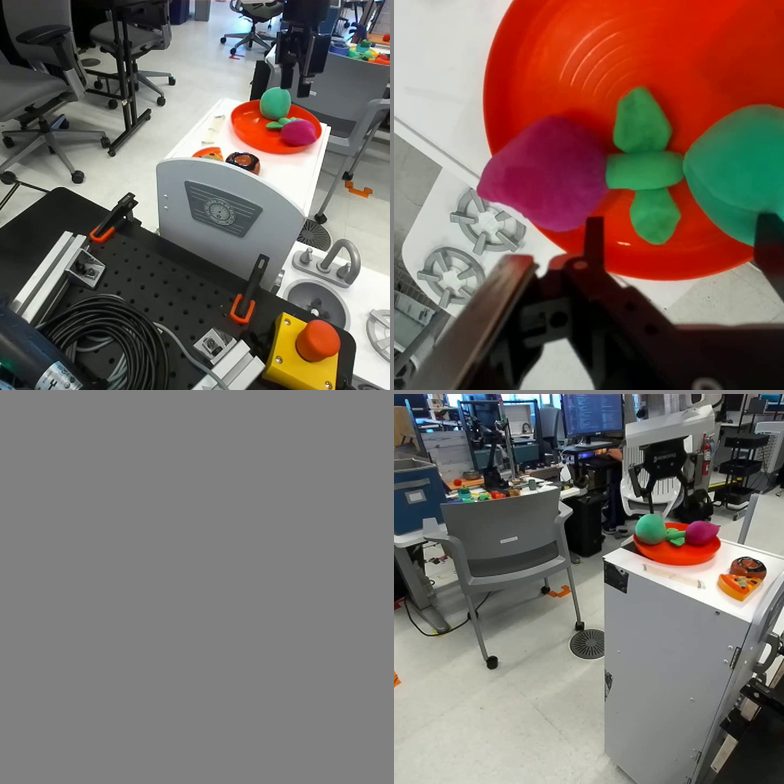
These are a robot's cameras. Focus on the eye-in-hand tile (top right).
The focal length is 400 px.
Question: please estimate depth for the orange plate at [700, 54]
Answer in millimeters. Leave out the unit.
Answer: 196

Question: what is distance of the surface at [452, 24] to the camera
Answer in millimeters. Leave out the unit.
Answer: 230

Question: Estimate the distance from the camera to the light green leafy stem at [644, 170]. Answer in millimeters. Leave out the unit.
Answer: 207

Question: Calculate the distance from the orange plate at [700, 54] to the magenta toy at [552, 173]. Answer in millimeters. Leave out the unit.
Answer: 95

Question: farther from camera: the green plushie at [763, 167] or the magenta toy at [552, 173]?
Answer: magenta toy

